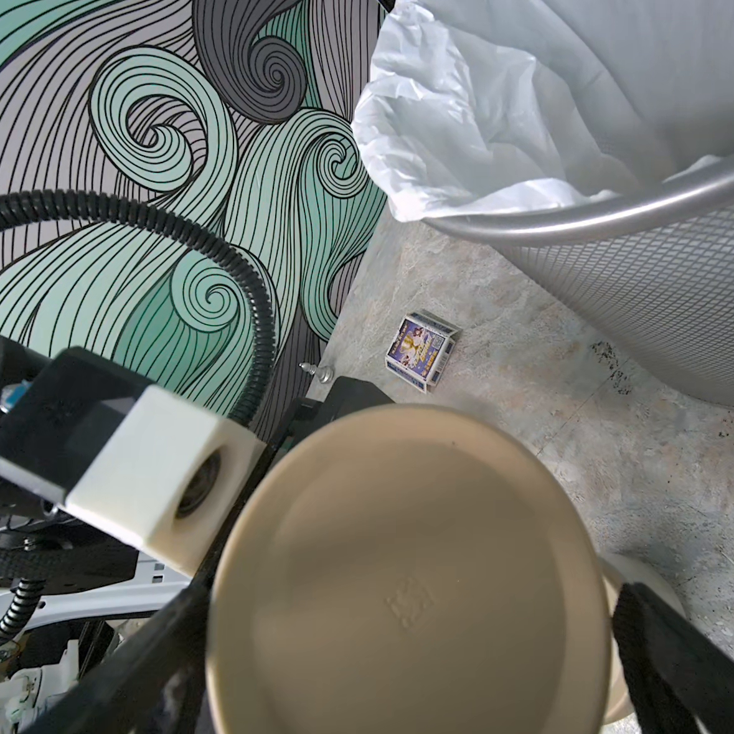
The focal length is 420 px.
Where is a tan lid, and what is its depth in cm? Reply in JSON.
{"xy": [410, 611], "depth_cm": 8.7}
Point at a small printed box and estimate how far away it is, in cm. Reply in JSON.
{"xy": [423, 346], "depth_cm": 54.9}
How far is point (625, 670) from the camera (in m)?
0.093
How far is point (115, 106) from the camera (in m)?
0.539
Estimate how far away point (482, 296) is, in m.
0.513
